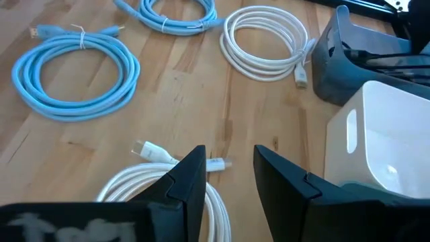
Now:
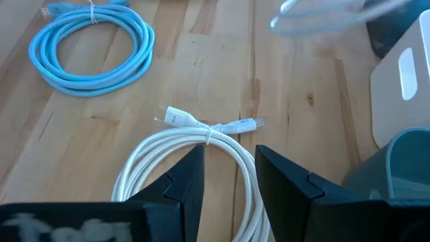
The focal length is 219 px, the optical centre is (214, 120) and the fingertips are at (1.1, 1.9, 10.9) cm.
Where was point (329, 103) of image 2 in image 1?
[291, 148]
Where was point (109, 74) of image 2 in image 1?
[91, 103]
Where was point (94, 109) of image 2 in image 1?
[71, 135]
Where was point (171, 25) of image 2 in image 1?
[157, 60]
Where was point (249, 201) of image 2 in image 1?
[212, 236]
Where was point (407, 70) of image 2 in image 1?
[352, 127]
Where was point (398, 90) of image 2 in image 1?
[344, 143]
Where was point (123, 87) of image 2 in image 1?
[103, 115]
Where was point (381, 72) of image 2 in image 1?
[335, 125]
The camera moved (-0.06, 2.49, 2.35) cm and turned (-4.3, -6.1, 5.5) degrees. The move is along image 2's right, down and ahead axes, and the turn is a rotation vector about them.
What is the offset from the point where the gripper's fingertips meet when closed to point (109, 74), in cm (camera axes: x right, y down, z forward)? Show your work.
Same point in image 1: (91, 103)
Lens distortion: small
With the camera's turn undone = (91, 103) rotated by (4.3, 6.1, -5.5) degrees = (118, 98)
Parallax in y = 98 - 74 = 24 px
Pixels from centre = 98 - 120 = -22 px
Depth = (focal length · move down - pixels from centre · move ahead) / parallax = (219 · 2.49 - (-22) · 2.35) / 24 = (545.31 - (-51.7)) / 24 = 597.01 / 24 = 24.9 cm
Right of the camera = (x - centre x) · depth / focal length = (109 - 214) · 24.9 / 219 = -11.9 cm
Down from the camera = (y - centre y) · depth / focal length = (74 - 120) · 24.9 / 219 = -5.2 cm
Offset = (right, down, depth) - fingertips = (-11.9, -5.2, 24.9) - (1.1, 1.9, 10.9) = (-13.0, -7.1, 14.0) cm
Between the fingers? no
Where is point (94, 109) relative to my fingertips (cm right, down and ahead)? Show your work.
Same point in image 1: (71, 135)
Lens distortion: small
With the camera's turn undone = (71, 135) rotated by (4.3, 6.1, -5.5) degrees = (104, 130)
Parallax in y = 130 - 109 = 21 px
Pixels from centre = 130 - 120 = 10 px
Depth = (focal length · move down - pixels from centre · move ahead) / parallax = (219 · 2.49 - 10 · 2.35) / 21 = (545.31 - 23.5) / 21 = 521.81 / 21 = 24.8 cm
Right of the camera = (x - centre x) · depth / focal length = (94 - 214) · 24.8 / 219 = -13.6 cm
Down from the camera = (y - centre y) · depth / focal length = (109 - 120) · 24.8 / 219 = -1.2 cm
Offset = (right, down, depth) - fingertips = (-13.6, -1.2, 24.8) - (1.1, 1.9, 10.9) = (-14.7, -3.1, 13.9) cm
Between the fingers? no
